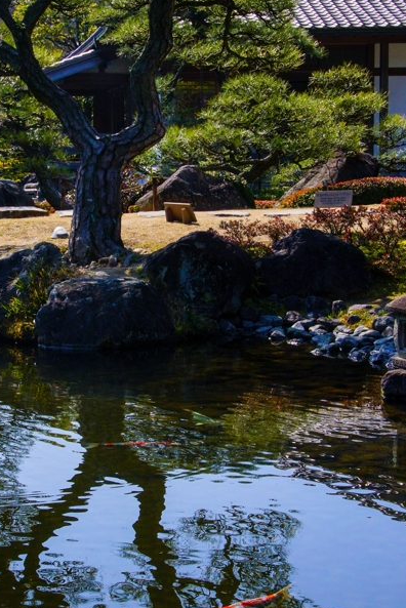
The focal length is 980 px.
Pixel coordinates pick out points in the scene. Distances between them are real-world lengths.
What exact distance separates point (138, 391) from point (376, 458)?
3149 millimetres

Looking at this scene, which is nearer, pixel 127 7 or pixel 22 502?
pixel 22 502

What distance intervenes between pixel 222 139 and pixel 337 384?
803 cm

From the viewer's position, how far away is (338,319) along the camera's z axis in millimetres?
13548

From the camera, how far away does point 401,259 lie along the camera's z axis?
14920mm

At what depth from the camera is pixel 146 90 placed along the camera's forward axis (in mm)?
15087

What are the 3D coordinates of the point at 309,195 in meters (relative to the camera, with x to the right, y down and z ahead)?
(2.13, -2.18, 20.04)

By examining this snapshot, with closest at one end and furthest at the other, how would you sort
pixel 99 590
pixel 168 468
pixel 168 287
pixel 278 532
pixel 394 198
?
1. pixel 99 590
2. pixel 278 532
3. pixel 168 468
4. pixel 168 287
5. pixel 394 198

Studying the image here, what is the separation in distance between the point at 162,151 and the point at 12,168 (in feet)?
21.4

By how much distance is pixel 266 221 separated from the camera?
16742 mm

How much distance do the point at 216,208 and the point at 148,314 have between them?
25.6ft

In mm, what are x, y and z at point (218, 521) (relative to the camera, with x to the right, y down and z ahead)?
(101, 1358, 6061)

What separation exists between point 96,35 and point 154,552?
868 inches

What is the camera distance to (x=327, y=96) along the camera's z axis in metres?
19.1

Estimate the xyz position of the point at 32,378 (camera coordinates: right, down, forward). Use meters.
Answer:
(-1.89, 0.83, 10.73)

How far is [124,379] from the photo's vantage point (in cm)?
1060

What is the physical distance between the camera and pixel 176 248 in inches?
541

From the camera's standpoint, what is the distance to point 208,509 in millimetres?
6306

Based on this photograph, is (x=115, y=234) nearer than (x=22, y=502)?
No

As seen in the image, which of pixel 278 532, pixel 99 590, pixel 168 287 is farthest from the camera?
pixel 168 287

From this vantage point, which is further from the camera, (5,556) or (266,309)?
(266,309)

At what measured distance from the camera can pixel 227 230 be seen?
52.4ft

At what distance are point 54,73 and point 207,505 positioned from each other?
19886mm
